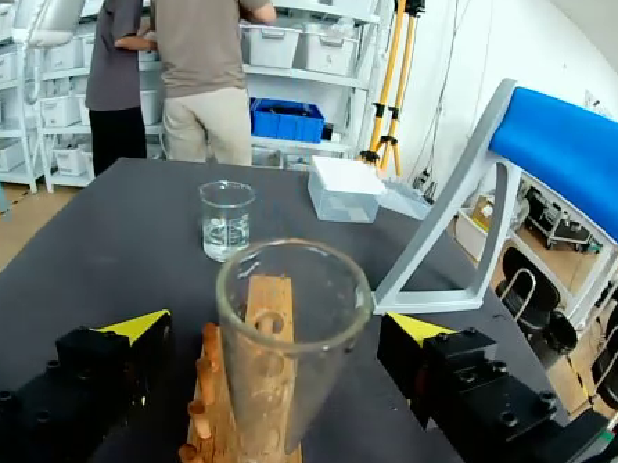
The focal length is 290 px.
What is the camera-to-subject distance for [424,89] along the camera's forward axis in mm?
2101

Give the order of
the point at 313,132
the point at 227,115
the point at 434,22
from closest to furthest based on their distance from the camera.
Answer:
the point at 227,115 < the point at 313,132 < the point at 434,22

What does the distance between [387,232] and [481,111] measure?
2586 millimetres

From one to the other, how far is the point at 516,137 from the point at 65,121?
2.295 m

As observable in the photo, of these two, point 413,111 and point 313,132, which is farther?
point 413,111

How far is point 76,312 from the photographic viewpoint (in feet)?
0.735

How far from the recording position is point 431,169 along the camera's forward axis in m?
2.444

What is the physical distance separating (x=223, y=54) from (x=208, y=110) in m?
0.224

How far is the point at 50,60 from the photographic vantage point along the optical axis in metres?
1.188

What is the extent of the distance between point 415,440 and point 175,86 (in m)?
1.202

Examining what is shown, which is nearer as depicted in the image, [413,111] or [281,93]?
[281,93]

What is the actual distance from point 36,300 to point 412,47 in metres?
2.554

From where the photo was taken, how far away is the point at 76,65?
126.9 centimetres

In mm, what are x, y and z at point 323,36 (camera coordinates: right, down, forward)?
(104, -1041, 1324)

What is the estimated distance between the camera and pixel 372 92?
155.3cm

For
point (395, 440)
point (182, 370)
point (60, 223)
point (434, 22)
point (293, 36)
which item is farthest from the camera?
point (434, 22)

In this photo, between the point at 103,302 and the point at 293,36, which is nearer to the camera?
the point at 103,302

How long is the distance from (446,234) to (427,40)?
2.188 meters

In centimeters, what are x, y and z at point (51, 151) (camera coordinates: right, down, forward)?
(-206.8, -62.0, 161.9)

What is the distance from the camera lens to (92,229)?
13.28 inches

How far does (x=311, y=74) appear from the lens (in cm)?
146.4

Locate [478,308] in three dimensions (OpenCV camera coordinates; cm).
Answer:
(23.3, 10.6, 34.1)

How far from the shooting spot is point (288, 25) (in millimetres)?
1614
